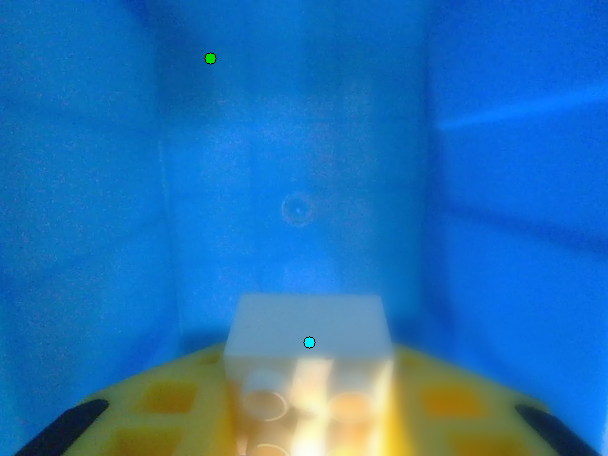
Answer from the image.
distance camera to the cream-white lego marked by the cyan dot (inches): 2.9
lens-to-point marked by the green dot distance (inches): 6.6
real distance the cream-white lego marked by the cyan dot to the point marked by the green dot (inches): 5.6
